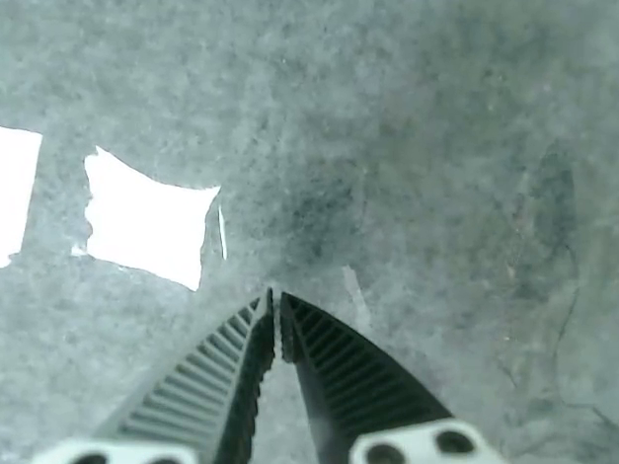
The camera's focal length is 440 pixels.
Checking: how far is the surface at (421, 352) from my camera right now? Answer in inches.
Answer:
5.3 inches.
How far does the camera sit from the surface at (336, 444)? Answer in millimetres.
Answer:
77 millimetres.
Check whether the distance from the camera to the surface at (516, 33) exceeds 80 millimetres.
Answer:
Yep.
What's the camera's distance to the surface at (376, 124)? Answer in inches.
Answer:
4.4 inches.
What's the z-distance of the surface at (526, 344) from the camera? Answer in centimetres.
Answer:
13.4 centimetres.
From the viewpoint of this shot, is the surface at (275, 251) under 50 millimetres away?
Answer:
Nope.
